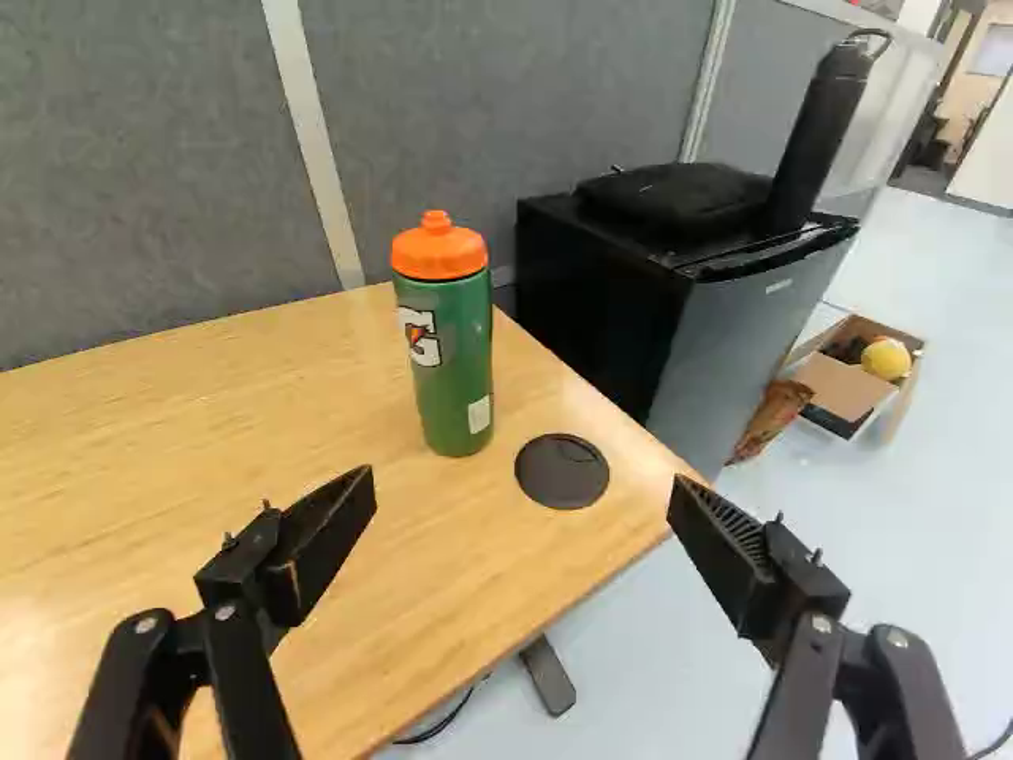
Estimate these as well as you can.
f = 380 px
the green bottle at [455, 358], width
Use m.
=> 0.066 meters
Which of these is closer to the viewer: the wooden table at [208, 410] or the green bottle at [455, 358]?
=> the green bottle
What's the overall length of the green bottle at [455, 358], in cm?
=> 21.5 centimeters
